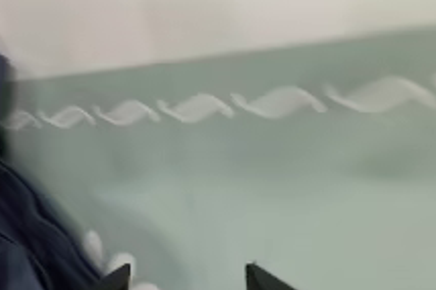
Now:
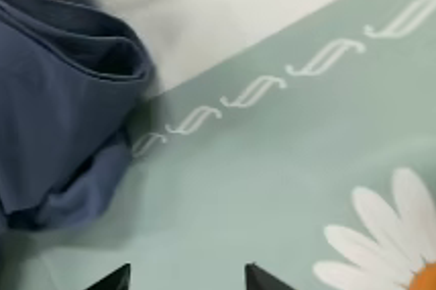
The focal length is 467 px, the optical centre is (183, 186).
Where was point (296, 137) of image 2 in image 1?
out of view
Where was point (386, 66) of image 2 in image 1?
out of view
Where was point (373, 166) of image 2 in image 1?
out of view
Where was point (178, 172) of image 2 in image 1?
out of view
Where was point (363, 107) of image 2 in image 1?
out of view
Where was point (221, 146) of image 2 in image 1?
out of view
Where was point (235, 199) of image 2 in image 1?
out of view
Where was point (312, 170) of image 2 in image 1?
out of view
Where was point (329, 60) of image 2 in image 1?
out of view
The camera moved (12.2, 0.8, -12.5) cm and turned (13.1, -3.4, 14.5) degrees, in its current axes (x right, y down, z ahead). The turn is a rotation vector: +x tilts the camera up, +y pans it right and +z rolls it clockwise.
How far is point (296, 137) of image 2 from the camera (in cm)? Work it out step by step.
In image 1: out of view, so can't triangulate
Depth ≈ 22.0 cm
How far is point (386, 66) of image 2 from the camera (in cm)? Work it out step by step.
In image 1: out of view, so can't triangulate
Depth ≈ 19.3 cm
